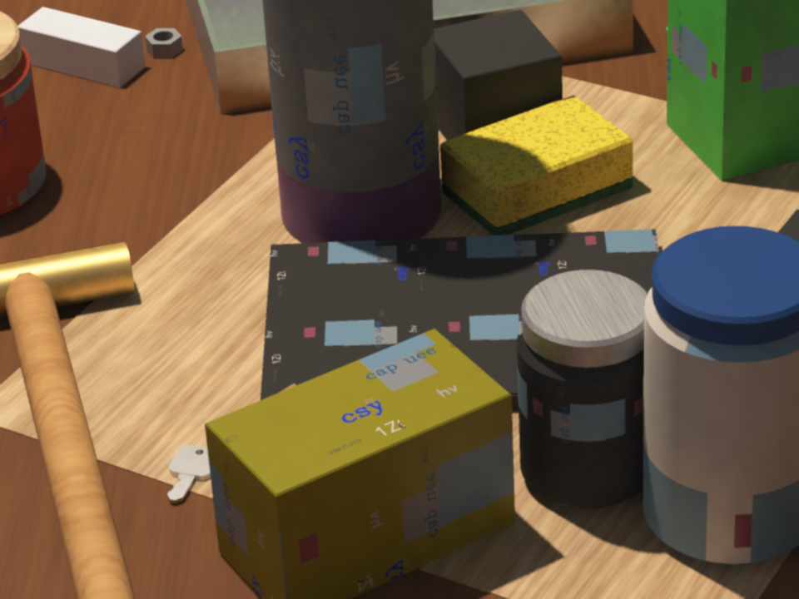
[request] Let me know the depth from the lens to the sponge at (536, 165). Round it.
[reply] Approx. 1.4 m
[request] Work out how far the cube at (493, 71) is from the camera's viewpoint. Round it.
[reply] Approx. 1.5 m
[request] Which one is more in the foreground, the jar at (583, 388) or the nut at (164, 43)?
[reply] The jar
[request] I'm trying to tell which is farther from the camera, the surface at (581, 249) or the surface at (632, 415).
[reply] The surface at (581, 249)
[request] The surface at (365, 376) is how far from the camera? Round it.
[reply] Approx. 1.2 m
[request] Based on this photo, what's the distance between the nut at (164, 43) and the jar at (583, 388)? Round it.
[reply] Approx. 0.5 m
